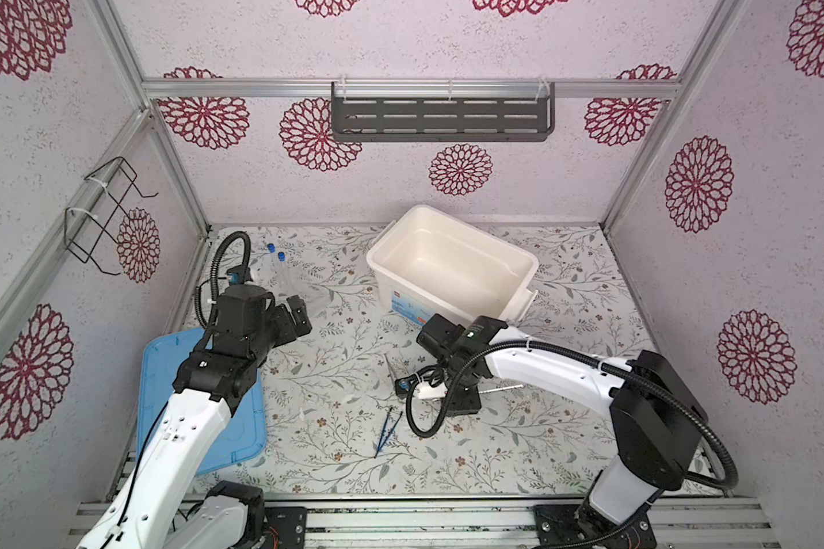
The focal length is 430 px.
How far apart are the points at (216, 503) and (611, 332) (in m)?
0.897
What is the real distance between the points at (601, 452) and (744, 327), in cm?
36.2
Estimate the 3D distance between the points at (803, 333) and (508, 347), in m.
0.531
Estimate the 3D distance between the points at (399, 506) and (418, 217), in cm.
62.3
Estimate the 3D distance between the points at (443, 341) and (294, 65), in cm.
67.0
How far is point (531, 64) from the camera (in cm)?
93.0
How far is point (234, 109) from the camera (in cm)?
100.4
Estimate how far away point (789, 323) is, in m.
0.733
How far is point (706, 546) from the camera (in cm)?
75.1
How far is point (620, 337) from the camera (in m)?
1.004
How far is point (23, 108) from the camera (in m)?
0.660
